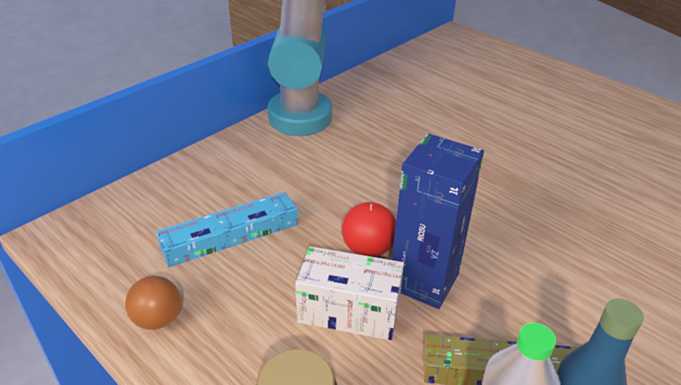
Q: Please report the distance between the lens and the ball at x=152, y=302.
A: 720 mm.
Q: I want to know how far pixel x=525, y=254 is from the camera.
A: 876 mm.
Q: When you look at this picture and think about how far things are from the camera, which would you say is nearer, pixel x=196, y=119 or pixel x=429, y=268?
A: Pixel x=429, y=268.
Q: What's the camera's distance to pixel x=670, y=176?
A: 1031 mm.
